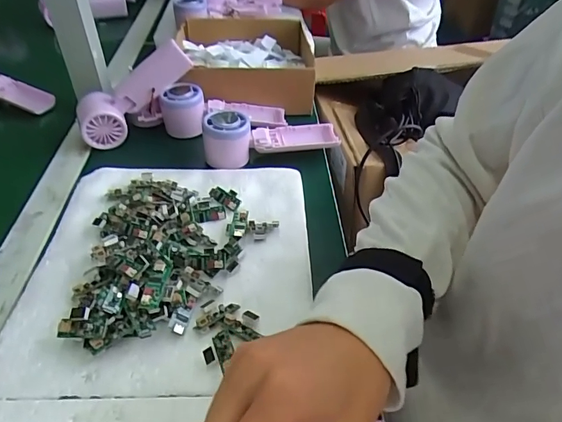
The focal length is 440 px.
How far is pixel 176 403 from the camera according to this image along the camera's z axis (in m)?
0.31

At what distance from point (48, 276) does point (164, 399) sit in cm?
16.4

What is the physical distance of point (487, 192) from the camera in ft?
1.14

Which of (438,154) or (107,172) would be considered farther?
(107,172)

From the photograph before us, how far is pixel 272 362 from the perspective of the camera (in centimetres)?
22.1

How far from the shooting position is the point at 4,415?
298mm

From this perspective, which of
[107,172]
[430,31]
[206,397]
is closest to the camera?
[206,397]

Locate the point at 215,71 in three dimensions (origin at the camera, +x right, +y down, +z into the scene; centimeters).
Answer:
(-8.6, -18.3, 57.4)

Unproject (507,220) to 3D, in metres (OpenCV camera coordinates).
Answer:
(0.126, 0.005, 0.244)

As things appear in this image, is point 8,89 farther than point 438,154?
Yes

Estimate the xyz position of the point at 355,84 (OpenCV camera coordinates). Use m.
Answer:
(0.118, -0.199, 0.688)

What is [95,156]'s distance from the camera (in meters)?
0.55

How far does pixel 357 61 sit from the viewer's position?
858 millimetres

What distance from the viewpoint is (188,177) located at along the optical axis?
0.51 metres

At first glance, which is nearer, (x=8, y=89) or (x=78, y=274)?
(x=78, y=274)

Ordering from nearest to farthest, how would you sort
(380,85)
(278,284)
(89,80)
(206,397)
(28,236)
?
1. (206,397)
2. (278,284)
3. (28,236)
4. (89,80)
5. (380,85)

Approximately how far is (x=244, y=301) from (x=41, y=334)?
0.16 meters

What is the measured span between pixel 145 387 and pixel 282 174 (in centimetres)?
27.4

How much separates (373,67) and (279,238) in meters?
0.57

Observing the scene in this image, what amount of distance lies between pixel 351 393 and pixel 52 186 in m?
0.42

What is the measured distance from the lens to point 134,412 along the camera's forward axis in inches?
11.97

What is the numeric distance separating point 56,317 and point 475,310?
319 millimetres

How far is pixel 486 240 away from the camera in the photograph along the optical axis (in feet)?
0.88
